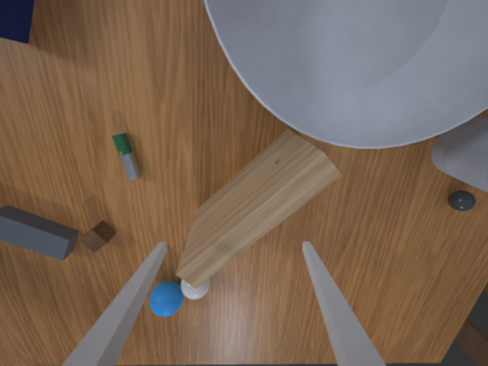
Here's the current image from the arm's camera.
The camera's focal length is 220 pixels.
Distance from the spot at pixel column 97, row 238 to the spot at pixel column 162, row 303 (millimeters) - 113 mm
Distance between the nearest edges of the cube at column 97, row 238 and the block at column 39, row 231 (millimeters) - 14 mm
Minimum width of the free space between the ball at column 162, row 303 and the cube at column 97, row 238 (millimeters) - 87 mm
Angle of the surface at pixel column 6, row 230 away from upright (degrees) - 90 deg
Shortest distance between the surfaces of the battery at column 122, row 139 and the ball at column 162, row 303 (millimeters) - 147 mm
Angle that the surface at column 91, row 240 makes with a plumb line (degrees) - 90 deg
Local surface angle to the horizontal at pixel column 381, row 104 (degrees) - 43 deg
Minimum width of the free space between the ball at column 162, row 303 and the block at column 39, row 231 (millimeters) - 114 mm
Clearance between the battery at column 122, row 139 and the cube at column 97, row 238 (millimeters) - 73 mm
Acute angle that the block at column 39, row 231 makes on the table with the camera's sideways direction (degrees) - 28 deg
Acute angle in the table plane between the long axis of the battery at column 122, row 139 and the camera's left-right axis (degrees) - 80 deg
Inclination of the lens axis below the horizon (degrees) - 68 deg
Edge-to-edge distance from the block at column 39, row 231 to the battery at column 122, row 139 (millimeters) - 106 mm
